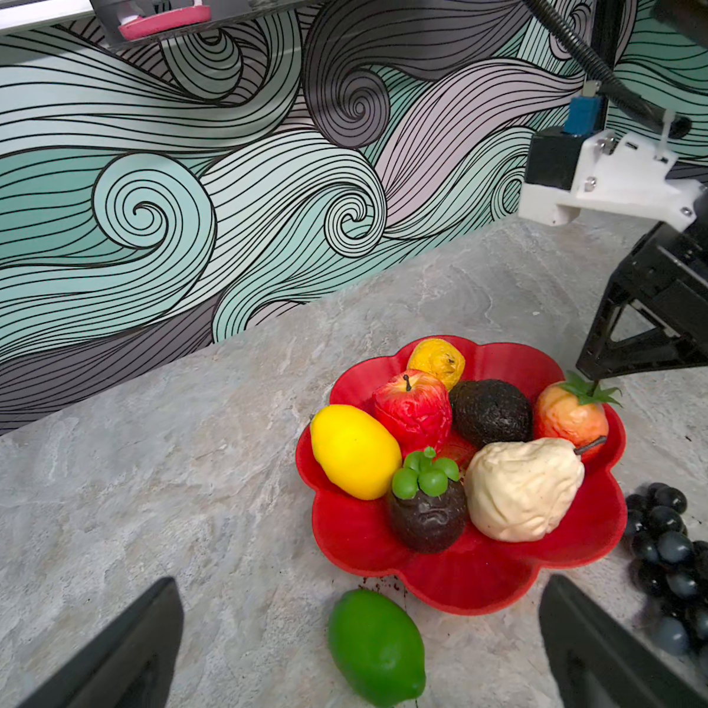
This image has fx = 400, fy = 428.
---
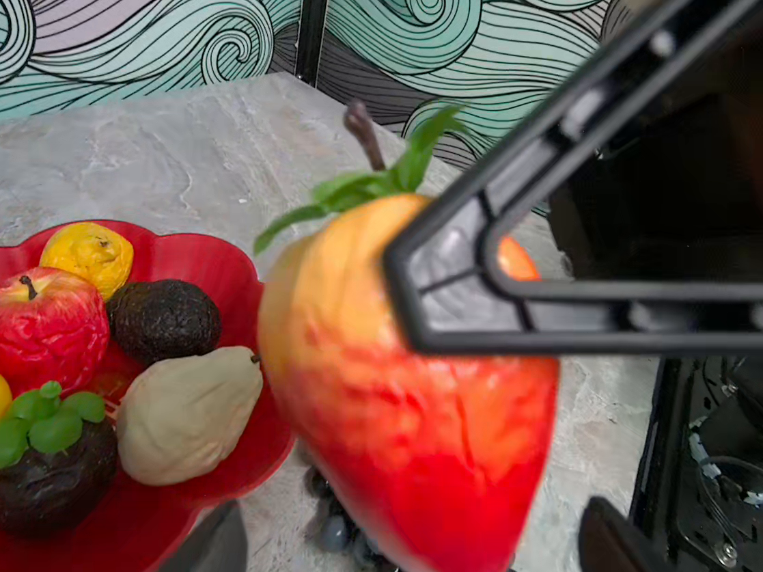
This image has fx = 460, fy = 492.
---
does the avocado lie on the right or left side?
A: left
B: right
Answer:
A
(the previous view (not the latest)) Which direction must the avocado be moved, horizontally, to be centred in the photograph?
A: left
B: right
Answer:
A
